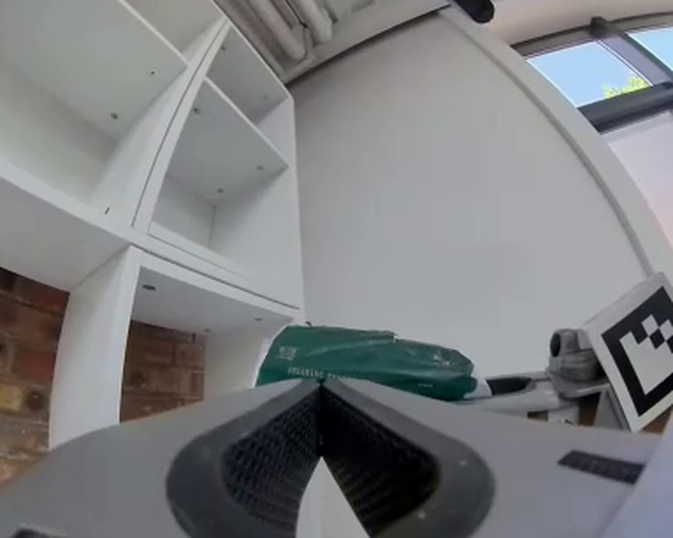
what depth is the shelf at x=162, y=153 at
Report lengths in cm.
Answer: It's roughly 25.8 cm from the lens.
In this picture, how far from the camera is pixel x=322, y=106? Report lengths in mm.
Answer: It's about 1276 mm away.
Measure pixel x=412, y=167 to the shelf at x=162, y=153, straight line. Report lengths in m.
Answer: Somewhere around 0.827 m.
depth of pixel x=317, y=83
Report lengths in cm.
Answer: I'd estimate 139.6 cm.
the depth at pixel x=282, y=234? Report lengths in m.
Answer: Somewhere near 0.518 m.
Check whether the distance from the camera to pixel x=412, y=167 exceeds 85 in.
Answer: No.
